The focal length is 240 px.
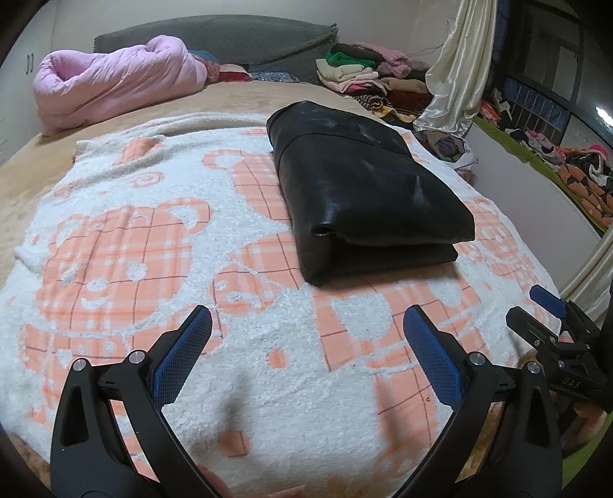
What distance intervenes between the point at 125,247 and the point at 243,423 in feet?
0.71

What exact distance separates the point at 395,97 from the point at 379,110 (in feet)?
0.73

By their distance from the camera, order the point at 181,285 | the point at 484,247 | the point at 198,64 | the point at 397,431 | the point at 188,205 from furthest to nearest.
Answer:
1. the point at 198,64
2. the point at 484,247
3. the point at 188,205
4. the point at 181,285
5. the point at 397,431

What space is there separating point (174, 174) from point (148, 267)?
193 millimetres

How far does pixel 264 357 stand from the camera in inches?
6.46

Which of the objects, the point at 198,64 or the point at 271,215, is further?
the point at 198,64

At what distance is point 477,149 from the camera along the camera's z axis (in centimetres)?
141.3

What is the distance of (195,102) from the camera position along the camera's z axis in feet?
2.42

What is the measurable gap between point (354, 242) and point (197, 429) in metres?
0.19

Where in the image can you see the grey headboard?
(230, 38)

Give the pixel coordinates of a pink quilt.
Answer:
[115, 81]

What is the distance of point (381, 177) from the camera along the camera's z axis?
0.22 m

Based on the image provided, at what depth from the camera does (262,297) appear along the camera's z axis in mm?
203

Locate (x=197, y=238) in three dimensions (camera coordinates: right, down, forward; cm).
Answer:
(-11.7, -0.6, 24.1)

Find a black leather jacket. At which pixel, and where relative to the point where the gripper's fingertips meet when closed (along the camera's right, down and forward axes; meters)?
(364, 192), offset (0.055, -0.081, 0.075)

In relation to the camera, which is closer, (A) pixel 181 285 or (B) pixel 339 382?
(B) pixel 339 382

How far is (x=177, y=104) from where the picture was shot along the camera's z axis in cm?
71.5

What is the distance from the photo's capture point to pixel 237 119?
0.52 metres

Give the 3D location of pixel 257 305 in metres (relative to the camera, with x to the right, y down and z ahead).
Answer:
(-0.041, 0.053, 0.196)

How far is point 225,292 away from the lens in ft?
0.66
